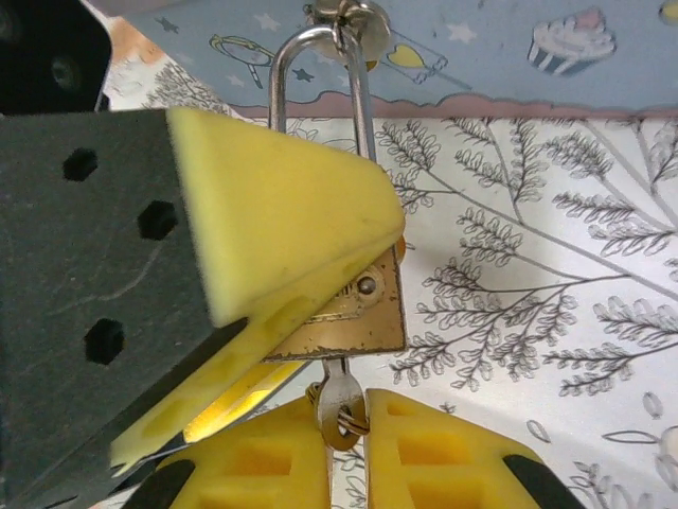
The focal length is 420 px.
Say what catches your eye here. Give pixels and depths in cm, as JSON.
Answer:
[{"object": "padlock", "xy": [354, 314], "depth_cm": 7.4}, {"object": "key", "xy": [339, 403], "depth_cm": 7.4}]

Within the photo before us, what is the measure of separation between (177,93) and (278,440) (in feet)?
0.623

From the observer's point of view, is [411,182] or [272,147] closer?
[272,147]

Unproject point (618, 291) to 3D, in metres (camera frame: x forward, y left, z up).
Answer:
(0.096, -0.065, -0.009)

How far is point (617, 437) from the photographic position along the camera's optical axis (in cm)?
8.9

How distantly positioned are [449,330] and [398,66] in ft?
0.239

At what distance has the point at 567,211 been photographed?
0.106 metres

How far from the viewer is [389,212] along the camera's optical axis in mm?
73

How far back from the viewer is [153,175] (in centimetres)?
5.9

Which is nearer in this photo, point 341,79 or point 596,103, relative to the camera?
point 596,103

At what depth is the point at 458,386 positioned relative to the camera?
0.351 ft

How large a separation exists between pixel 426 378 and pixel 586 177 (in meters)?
0.067

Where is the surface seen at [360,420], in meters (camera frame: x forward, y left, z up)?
(0.075, -0.003, -0.030)

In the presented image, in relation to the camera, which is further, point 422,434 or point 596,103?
point 596,103

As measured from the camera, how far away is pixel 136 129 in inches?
2.42

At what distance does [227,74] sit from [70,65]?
4.7 centimetres

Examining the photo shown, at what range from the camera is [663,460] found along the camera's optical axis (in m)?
0.085

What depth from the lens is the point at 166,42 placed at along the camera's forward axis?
0.132m
